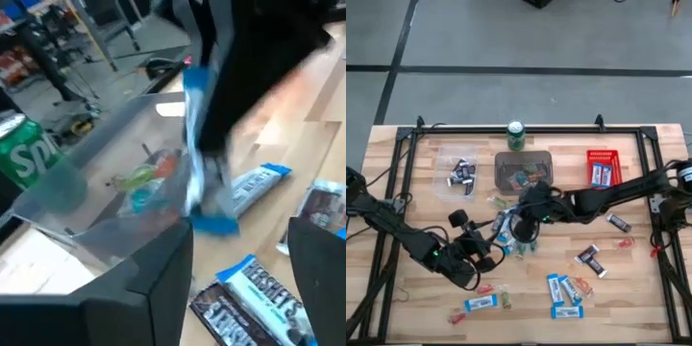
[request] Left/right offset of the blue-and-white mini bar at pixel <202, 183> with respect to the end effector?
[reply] Left: 16 mm
